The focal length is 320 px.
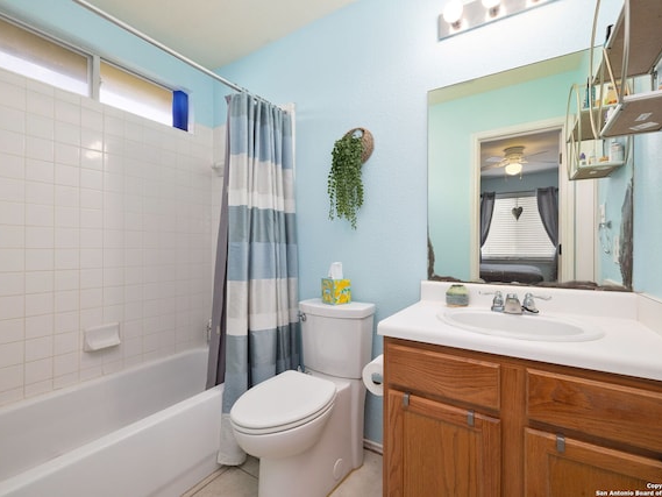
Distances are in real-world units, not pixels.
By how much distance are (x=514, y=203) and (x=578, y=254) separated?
0.32 meters

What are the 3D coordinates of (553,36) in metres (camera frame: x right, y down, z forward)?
(0.94, -0.90, 1.36)

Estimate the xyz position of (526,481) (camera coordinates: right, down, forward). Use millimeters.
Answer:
(554, 661, 910)

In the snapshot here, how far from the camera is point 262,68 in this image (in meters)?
2.23

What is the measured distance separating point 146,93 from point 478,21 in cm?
216

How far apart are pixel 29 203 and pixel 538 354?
2247 millimetres

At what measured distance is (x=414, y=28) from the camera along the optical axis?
5.40 ft

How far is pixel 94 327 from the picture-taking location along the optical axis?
1.77 m

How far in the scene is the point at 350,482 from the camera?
1532mm

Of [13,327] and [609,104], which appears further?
[13,327]

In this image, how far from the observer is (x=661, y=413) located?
0.77 m

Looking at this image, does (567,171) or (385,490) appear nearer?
(385,490)

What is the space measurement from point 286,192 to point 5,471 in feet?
6.20

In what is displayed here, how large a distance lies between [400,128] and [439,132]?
208 millimetres

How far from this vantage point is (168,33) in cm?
206

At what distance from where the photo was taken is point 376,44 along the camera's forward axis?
1.76 meters

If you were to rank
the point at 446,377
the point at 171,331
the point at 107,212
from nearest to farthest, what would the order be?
the point at 446,377 → the point at 107,212 → the point at 171,331

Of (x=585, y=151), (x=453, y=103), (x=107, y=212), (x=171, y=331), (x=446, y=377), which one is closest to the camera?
(x=446, y=377)

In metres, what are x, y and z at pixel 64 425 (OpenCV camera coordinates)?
(-1.37, 0.91, 1.59)

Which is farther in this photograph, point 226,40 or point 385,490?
point 226,40

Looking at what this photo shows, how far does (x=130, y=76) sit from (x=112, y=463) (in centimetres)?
230

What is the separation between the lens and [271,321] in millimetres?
1758

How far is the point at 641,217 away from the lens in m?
1.16
